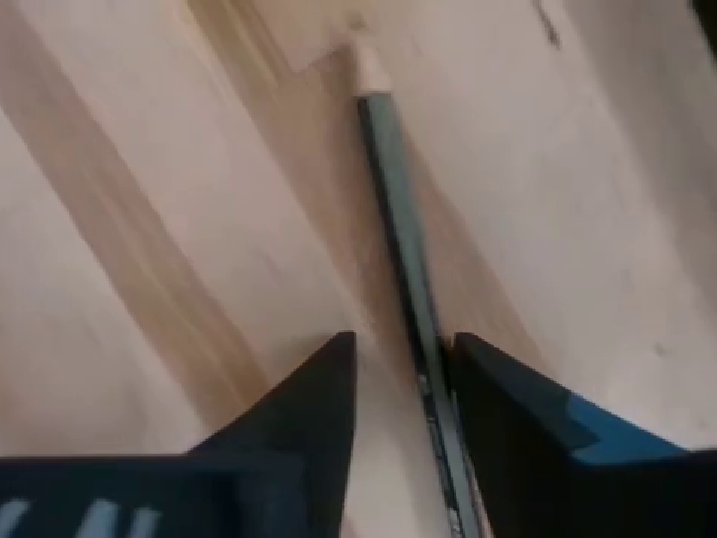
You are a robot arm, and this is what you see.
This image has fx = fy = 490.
### I want to know how far the spot at pixel <559, 342> is from the camera.
109 mm.

### Of the two, the thin grey-green pencil at <386, 178> and the spot at pixel <553, 402>, which one is farther back?
The thin grey-green pencil at <386, 178>.

### What's the distance to the spot at pixel <360, 464> from the camera position?
110 mm.

### Report the point-to-point distance between the spot at pixel <33, 54> and the thin grey-green pencil at <386, 178>.
73 mm.

### I want to know how far the spot at pixel <33, 54> is from the camera.
94 mm.

### How far would I have to move to get from the spot at pixel <162, 32> to the spot at pixel <559, 342> in a straight line?
106 mm.

### What is the depth value of the spot at pixel <162, 32>?
95 mm.

### From this vantage point, how far off is the spot at pixel <418, 319>?
103 mm.

